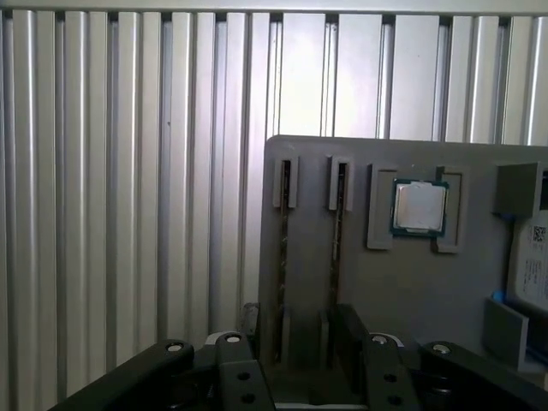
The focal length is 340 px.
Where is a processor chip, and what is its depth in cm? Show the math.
Pixel: (419, 200)
Edge pixels: (417, 235), (421, 181)
Size in pixels = √((421 − 417)² + (235 − 181)²) = 54 px
Actual size ≈ 3.5 cm
Distance from the camera = focal length × actual size ÷ size in pixels = 340 × 3.5 ÷ 54 = 22.0 cm
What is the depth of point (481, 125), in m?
0.23
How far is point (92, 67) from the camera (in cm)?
24.5
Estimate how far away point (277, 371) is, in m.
0.25
